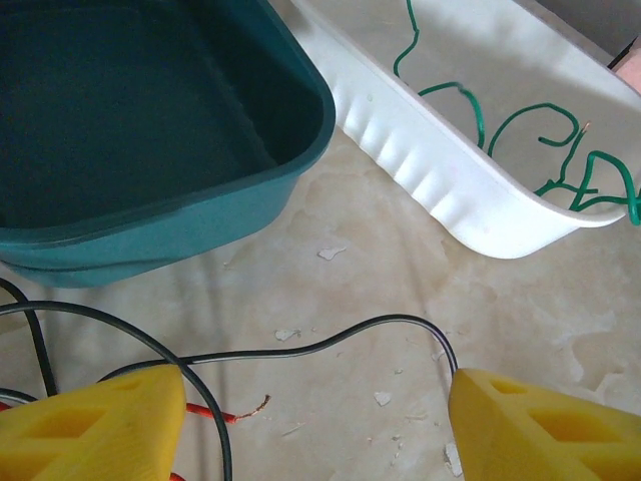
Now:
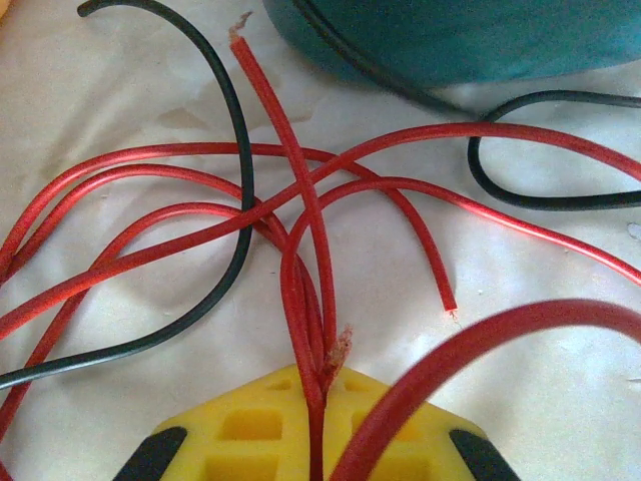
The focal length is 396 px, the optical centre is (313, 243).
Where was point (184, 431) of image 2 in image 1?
on the gripper
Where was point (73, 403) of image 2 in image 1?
out of view
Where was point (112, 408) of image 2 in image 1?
out of view
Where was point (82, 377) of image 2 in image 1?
out of view
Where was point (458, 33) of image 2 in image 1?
[118, 261]
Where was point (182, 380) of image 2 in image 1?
out of view
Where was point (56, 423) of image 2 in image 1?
out of view
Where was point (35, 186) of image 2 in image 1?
out of view
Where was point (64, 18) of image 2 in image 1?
out of view
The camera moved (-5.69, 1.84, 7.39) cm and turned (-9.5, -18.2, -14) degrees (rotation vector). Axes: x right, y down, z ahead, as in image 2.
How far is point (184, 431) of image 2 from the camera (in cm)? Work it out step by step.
Match in image 1: it moves with the camera, so can't triangulate
Depth by eye ≈ 6.3 cm
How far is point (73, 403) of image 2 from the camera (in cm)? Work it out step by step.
Match in image 1: out of view, so can't triangulate
Depth by eye ≈ 9.4 cm
